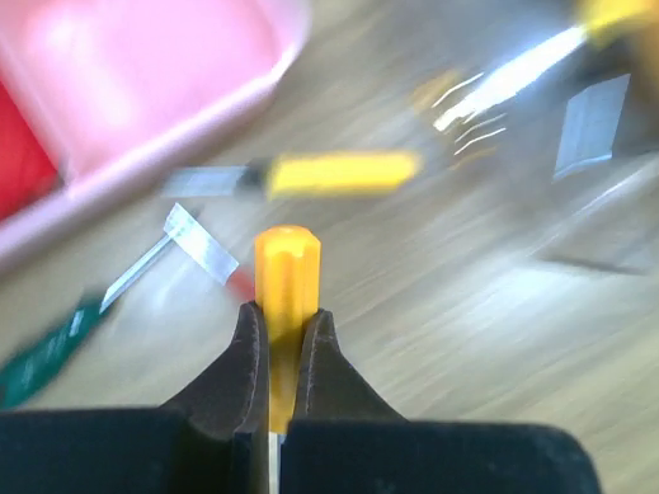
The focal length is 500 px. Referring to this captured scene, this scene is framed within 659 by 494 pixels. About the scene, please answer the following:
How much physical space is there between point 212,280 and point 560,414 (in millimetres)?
242

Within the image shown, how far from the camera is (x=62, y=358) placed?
0.897 feet

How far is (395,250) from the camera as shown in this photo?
12.20 inches

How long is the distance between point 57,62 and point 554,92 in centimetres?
30.0

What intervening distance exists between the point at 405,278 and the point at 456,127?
0.325ft

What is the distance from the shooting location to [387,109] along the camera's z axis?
1.007ft

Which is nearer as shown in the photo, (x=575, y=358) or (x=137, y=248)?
(x=137, y=248)

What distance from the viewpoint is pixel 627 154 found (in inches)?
12.84

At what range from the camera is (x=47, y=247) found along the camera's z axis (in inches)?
11.24

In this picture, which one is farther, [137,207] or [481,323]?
[481,323]

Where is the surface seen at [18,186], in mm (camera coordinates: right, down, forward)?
(-141, -28, 220)

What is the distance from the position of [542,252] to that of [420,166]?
0.10 meters

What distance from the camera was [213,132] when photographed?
0.966 feet

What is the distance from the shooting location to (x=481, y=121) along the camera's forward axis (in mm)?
314

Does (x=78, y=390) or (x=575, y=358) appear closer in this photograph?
(x=78, y=390)

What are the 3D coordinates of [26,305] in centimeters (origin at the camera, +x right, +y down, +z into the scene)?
(-17.9, 3.4, 28.5)

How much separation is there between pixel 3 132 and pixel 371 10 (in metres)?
0.21

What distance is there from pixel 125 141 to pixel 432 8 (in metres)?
0.20

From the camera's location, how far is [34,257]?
0.28 metres

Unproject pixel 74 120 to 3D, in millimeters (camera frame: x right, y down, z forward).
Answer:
(-146, -73, 281)

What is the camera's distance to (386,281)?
1.016 feet
